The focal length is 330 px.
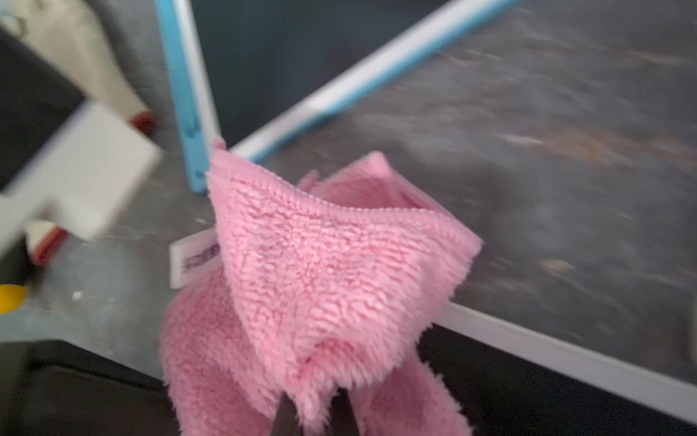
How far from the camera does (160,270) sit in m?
0.176

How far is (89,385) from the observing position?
3.21 inches

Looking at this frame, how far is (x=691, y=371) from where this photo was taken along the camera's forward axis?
0.322ft

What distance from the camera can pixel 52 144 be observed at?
0.239 ft

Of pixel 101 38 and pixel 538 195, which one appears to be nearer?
pixel 538 195

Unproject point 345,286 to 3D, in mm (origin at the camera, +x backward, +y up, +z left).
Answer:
(-87, -17, 1)

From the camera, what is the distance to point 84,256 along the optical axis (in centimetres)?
20.6

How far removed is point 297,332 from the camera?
0.086 m

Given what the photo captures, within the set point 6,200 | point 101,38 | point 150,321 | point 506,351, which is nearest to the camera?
point 6,200

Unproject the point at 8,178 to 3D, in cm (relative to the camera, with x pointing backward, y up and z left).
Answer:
(-6.8, 0.9, 7.9)

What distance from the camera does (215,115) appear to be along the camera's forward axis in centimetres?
18.4

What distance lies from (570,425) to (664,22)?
12.5cm

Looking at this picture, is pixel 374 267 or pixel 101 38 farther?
pixel 101 38

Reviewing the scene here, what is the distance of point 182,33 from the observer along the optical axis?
0.213 metres

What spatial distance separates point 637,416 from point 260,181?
0.122m

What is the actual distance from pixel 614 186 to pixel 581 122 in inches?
0.91

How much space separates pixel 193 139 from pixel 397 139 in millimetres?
122

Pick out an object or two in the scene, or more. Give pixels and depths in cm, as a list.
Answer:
- pink cloth (308, 266): 9.1 cm
